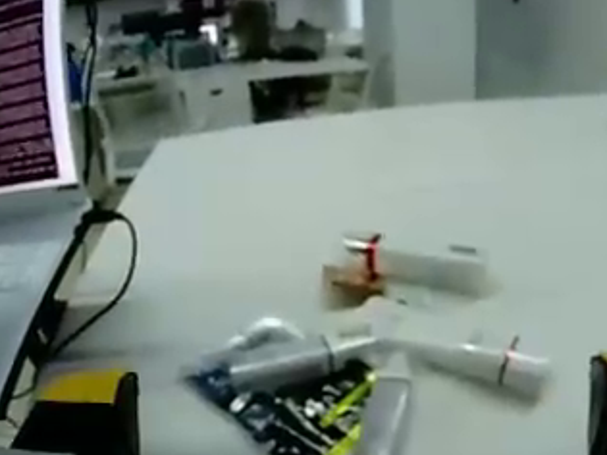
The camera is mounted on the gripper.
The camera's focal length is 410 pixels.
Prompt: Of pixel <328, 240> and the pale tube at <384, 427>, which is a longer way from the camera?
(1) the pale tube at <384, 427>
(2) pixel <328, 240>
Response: 2

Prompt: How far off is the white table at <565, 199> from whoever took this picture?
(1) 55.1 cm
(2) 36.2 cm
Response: 1

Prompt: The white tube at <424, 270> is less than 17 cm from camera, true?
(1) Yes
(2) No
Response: 2

